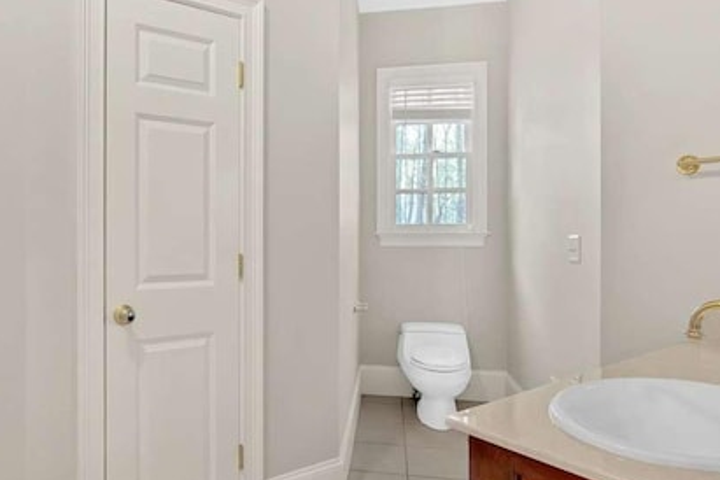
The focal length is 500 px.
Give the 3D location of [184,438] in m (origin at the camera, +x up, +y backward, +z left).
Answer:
(-0.69, -1.67, 0.61)

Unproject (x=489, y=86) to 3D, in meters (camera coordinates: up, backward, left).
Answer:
(1.03, -3.58, -0.84)

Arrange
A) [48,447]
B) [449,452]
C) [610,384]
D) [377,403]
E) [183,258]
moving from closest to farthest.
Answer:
[610,384] < [48,447] < [183,258] < [449,452] < [377,403]

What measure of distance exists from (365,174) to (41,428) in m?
2.64

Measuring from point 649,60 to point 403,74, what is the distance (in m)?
1.84

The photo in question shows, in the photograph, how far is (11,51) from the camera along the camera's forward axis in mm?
1356

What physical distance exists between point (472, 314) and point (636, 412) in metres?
2.42

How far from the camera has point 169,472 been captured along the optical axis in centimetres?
163

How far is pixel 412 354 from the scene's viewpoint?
2974 millimetres

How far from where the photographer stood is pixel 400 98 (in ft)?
11.8

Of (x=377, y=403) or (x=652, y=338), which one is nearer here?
(x=652, y=338)

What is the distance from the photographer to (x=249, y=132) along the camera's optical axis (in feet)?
5.97

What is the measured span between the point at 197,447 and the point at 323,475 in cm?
59

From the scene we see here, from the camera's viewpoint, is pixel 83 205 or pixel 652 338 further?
pixel 652 338

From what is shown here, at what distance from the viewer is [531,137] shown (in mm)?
2996

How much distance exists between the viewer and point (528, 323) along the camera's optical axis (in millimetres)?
3063

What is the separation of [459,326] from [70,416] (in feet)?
8.13

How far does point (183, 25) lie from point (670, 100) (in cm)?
168

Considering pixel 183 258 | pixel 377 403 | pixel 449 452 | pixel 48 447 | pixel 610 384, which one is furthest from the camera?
pixel 377 403

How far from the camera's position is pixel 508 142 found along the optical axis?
11.6 feet

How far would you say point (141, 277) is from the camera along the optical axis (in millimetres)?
1577

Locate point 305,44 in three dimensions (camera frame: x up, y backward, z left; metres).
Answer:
(0.78, -2.01, 0.23)

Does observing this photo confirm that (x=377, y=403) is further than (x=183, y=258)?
Yes
